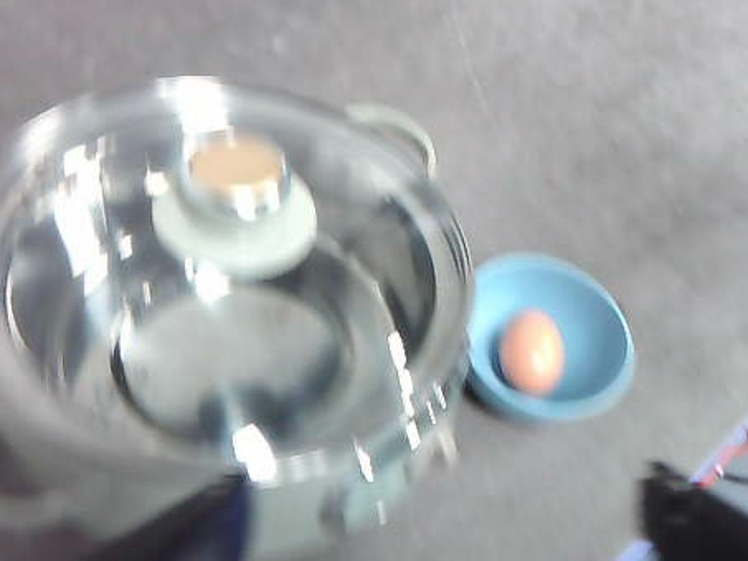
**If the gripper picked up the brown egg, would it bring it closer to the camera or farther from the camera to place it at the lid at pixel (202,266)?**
closer

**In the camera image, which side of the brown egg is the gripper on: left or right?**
left

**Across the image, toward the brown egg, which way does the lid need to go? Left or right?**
right

